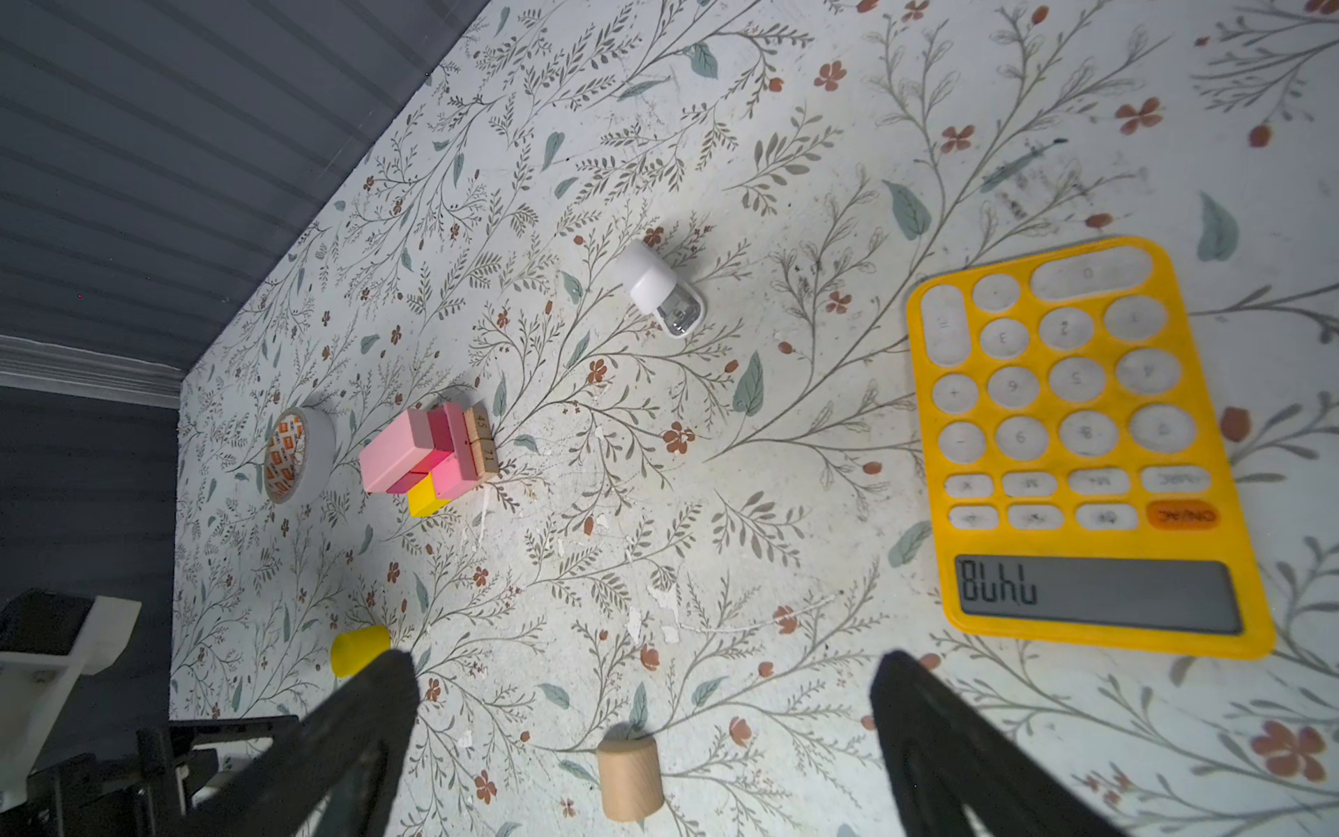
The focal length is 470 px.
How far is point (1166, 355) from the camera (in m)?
0.166
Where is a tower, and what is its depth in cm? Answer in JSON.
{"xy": [427, 457], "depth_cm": 32.0}
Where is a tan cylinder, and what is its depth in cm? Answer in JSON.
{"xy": [628, 775], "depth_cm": 24.3}
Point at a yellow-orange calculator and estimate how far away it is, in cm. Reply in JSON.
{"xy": [1080, 441], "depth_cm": 17.3}
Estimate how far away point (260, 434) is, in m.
0.556
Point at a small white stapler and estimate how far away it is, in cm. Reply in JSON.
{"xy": [662, 290], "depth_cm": 24.7}
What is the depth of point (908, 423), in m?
0.216
